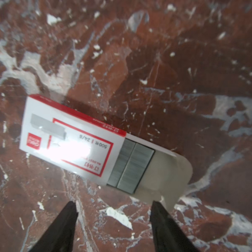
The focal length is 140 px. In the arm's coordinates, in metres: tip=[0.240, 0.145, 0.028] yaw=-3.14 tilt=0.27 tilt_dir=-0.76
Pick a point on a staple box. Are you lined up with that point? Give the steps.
Staple box: at (68, 140)
Where the gripper would land: (115, 186)
Gap right in the picture ≈ -0.031 m
Gap up in the picture ≈ 0.040 m
Picture right, in the arm's axes = (cos(yaw), sin(yaw)) = (cos(-3.14), sin(-3.14)) = (-1.000, -0.002)
Picture up, in the arm's axes = (-sin(yaw), cos(yaw)) = (0.002, -1.000)
Move = gap right × picture right + gap up × picture up = -0.031 × (-1.000, -0.002) + 0.040 × (0.002, -1.000) = (0.031, -0.040) m
Target = tip + move = (0.240, 0.145) + (0.031, -0.040) = (0.271, 0.105) m
Distance to move = √(0.031² + (-0.040)²) = 0.051 m
Lined up (within 0.02 m)? 0.051 ≥ 0.02, so no
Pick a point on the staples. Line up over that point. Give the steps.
Staples: at (130, 166)
Where the gripper would land: (115, 186)
Gap right in the picture ≈ 0.011 m
Gap up in the picture ≈ 0.023 m
Picture right, in the arm's axes = (cos(yaw), sin(yaw)) = (cos(-3.14), sin(-3.14)) = (-1.000, -0.002)
Picture up, in the arm's axes = (-sin(yaw), cos(yaw)) = (0.002, -1.000)
Move = gap right × picture right + gap up × picture up = 0.011 × (-1.000, -0.002) + 0.023 × (0.002, -1.000) = (-0.011, -0.023) m
Target = tip + move = (0.240, 0.145) + (-0.011, -0.023) = (0.229, 0.122) m
Distance to move = √((-0.011)² + (-0.023)²) = 0.025 m
Lined up already (within 0.02 m)? 0.025 ≥ 0.02, so no
